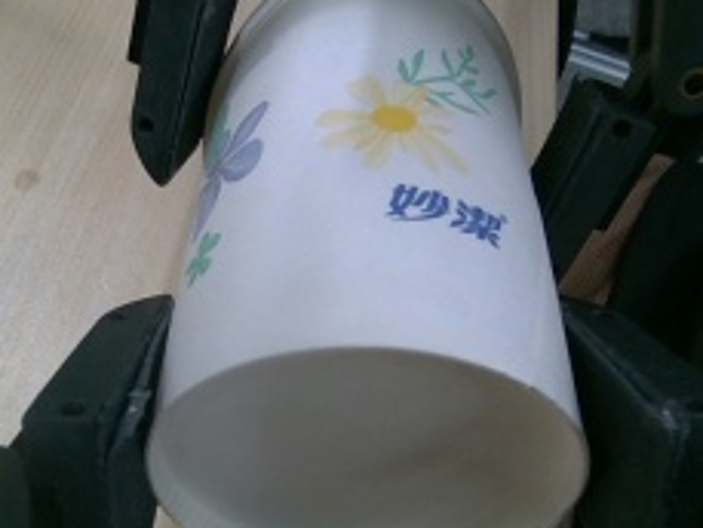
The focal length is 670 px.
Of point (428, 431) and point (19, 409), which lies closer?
point (428, 431)

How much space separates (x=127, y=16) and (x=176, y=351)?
0.167 m

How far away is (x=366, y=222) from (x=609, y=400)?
0.032m

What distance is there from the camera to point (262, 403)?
0.212 ft

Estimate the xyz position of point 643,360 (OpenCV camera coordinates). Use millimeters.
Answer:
(31, 10, 74)

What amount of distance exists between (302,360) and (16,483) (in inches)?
1.13

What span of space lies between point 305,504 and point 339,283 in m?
0.030

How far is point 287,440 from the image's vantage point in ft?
0.225

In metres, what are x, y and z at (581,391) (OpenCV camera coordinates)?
(0.026, 0.015, 0.079)

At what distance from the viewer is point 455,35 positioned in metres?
0.098

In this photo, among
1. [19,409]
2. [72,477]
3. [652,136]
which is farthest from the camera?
[19,409]

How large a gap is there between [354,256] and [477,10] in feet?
0.201

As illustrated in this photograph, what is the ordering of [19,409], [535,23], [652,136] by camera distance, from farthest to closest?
1. [535,23]
2. [19,409]
3. [652,136]

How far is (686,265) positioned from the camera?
291mm

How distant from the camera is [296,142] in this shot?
8.0cm

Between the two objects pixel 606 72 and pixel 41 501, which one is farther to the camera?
pixel 606 72

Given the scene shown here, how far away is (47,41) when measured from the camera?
0.624ft

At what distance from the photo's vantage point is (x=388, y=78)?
0.086m

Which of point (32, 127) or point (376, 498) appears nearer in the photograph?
point (376, 498)

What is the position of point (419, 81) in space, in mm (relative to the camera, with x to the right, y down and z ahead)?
(8, -23, 86)

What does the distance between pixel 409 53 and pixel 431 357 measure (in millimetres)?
46

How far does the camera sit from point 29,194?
6.54 inches

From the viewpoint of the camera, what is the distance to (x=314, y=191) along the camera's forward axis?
0.242 ft
